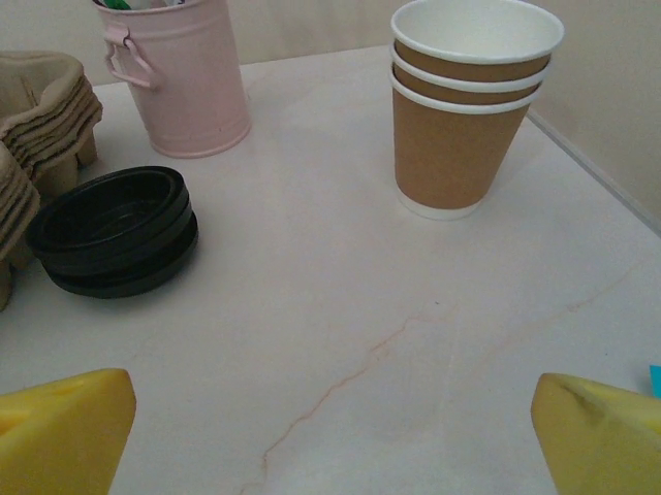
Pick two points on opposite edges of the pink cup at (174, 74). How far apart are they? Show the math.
True size ≈ 8.3 cm
Endpoints: (129, 83), (237, 62)
Size in pixels = √((237 - 129)² + (83 - 62)²) = 110 px
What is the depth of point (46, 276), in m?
0.259
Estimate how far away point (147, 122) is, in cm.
32.9
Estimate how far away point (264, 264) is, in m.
0.260
